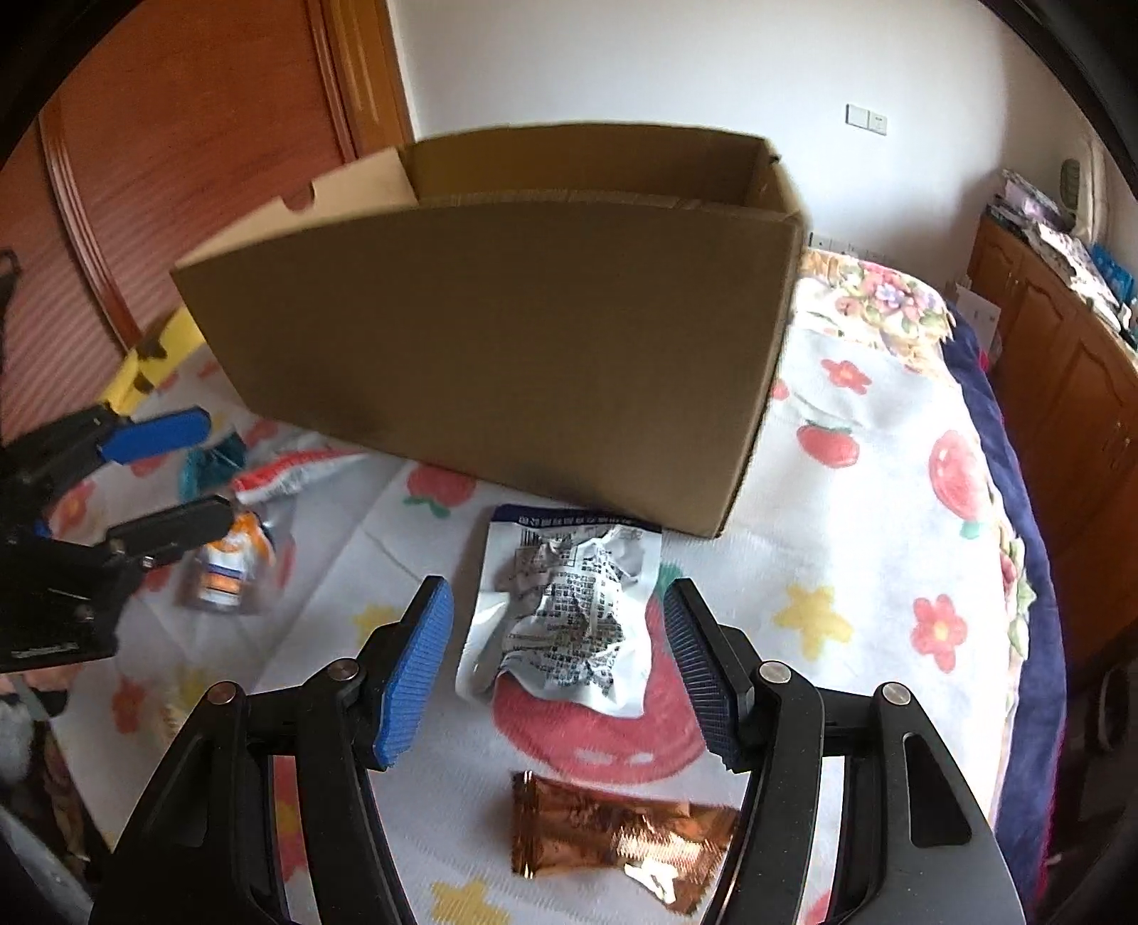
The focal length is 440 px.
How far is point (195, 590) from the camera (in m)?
0.149
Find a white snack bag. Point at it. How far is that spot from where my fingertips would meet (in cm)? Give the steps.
Where the fingertips would meet: pixel (560, 592), depth ≈ 12.9 cm
White snack bag: pixel (567, 583), depth ≈ 13.8 cm
Ahead = object depth - fingertip depth = 13.8 - 12.9 = 0.9 cm
Right of the fingertips ≈ 0.2 cm
Down from the fingertips ≈ -0.1 cm
Distance = √(ahead² + right² + down²) = √(0.9² + 0.2² + (-0.1)²) = 0.9 cm
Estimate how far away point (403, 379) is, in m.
0.156
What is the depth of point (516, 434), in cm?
15.7
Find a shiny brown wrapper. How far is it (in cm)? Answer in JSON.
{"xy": [653, 833], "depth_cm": 8.2}
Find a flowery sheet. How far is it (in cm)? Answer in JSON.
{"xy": [867, 557], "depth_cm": 14.7}
